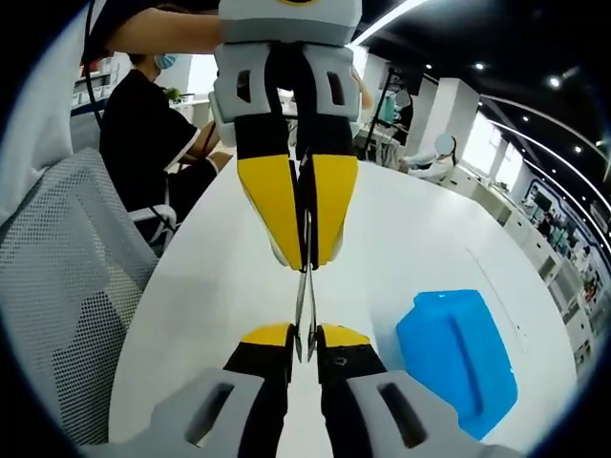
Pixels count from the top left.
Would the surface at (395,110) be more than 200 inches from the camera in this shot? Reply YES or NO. NO
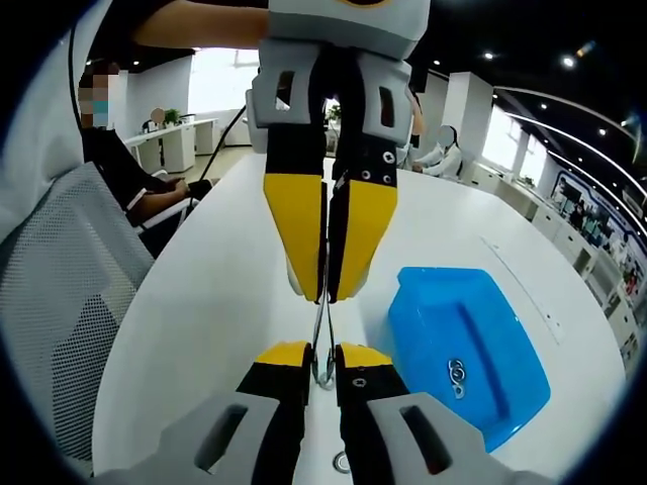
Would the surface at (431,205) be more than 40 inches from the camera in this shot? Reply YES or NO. NO
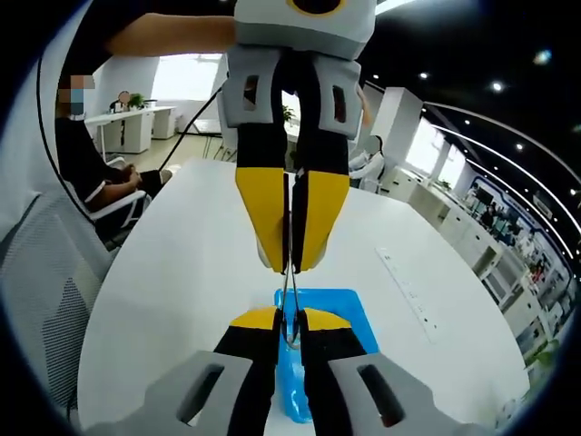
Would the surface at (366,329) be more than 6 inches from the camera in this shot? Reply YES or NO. YES
